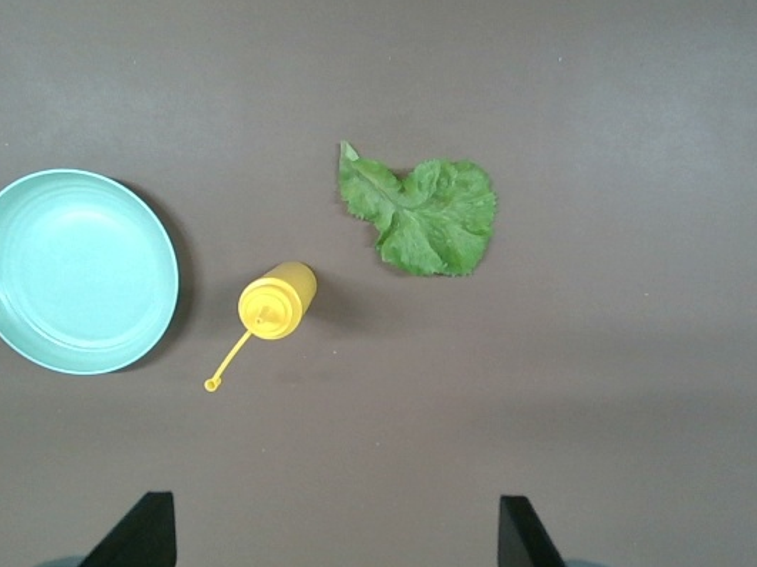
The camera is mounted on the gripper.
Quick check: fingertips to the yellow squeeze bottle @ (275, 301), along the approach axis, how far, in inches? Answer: 9.6 in
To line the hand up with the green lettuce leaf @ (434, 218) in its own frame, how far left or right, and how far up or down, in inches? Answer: Right 2.7 in, up 4.0 in
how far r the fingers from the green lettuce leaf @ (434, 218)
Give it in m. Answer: 0.400 m
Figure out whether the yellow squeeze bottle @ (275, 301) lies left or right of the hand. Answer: Left
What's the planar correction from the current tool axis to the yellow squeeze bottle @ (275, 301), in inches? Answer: Left 2.4 in, up 1.4 in
